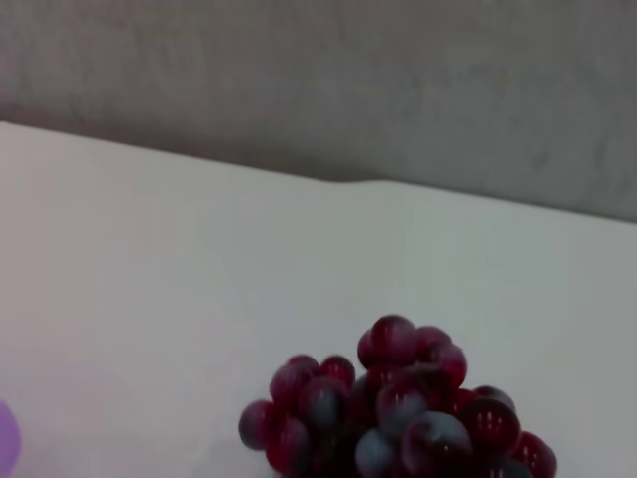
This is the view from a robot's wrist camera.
Operator: Estimate the camera's range to the spot at 33,205.
(A) 68 cm
(B) 44 cm
Robot: (B)
Operator: distance camera the spot at 210,83
(A) 31 cm
(B) 54 cm
(C) 11 cm
(D) 18 cm
Robot: (B)
Operator: Give me the depth of the spot at 616,188.
(A) 50 cm
(B) 105 cm
Robot: (A)
